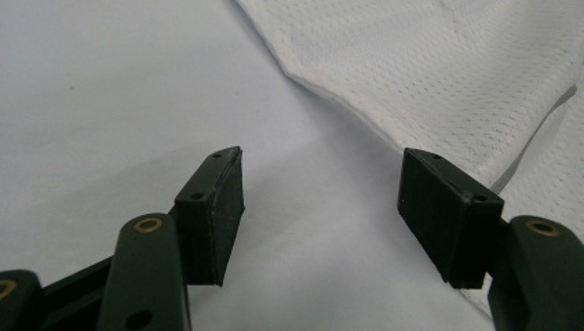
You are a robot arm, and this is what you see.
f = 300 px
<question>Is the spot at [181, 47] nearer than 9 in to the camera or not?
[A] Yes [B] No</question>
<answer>[A]</answer>
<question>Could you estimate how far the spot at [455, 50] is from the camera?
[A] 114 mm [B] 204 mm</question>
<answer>[B]</answer>
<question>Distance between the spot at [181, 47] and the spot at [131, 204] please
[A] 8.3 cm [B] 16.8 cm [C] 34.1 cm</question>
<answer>[A]</answer>
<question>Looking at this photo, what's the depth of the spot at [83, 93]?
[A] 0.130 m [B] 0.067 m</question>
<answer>[A]</answer>
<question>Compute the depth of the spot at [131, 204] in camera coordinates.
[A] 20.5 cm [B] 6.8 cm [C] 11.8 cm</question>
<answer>[C]</answer>
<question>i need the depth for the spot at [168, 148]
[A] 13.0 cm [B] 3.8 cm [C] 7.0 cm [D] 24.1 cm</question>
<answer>[A]</answer>
